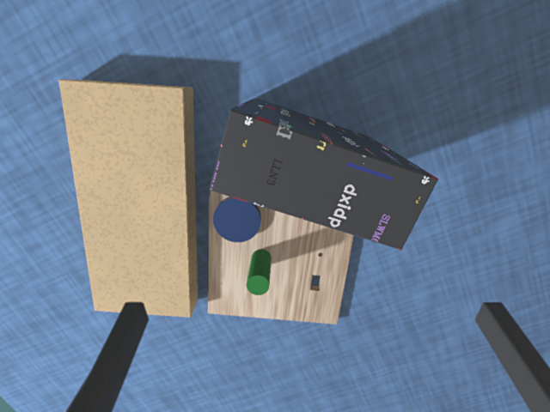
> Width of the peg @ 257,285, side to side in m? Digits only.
0.019
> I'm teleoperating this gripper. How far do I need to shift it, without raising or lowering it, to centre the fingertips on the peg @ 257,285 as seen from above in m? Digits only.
0.097
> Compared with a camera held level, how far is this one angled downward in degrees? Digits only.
70
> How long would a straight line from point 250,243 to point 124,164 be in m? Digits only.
0.129
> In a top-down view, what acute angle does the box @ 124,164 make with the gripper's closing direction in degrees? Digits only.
86
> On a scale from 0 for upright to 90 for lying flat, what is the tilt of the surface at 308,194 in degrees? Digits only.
90
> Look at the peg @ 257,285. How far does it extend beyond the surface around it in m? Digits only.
0.046
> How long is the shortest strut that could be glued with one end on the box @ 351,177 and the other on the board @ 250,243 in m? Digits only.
0.015
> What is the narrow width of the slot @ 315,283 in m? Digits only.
0.010
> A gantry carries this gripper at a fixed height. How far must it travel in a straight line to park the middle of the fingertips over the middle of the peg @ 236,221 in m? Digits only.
0.072
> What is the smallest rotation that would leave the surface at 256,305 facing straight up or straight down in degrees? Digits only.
0
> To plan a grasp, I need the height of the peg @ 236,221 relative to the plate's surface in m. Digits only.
0.009
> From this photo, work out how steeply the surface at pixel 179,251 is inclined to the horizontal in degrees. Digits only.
0
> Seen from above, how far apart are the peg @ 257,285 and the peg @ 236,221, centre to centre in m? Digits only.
0.047
